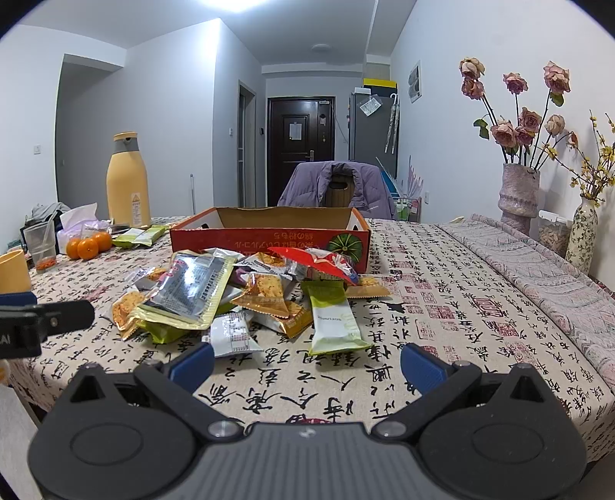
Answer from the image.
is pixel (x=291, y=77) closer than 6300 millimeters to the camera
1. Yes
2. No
1

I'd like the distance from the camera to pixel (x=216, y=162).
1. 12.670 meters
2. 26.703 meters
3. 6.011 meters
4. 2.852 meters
4

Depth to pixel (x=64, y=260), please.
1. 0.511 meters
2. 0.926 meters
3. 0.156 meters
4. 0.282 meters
1

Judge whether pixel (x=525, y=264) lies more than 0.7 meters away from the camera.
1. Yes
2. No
2

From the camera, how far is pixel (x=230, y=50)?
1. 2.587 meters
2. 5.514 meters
1

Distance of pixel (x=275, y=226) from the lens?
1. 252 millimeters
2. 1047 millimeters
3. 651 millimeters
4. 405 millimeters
3

